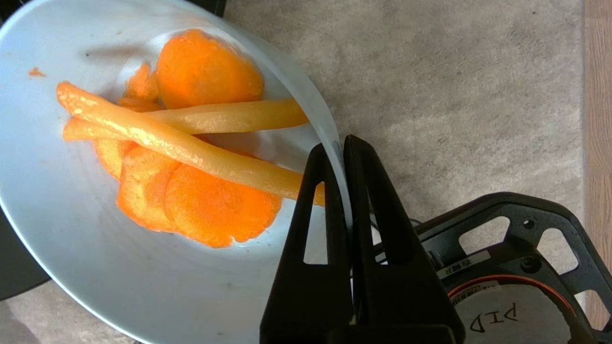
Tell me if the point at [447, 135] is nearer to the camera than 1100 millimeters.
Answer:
yes
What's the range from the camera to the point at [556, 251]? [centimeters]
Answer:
76.6
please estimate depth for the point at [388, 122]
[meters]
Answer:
0.720
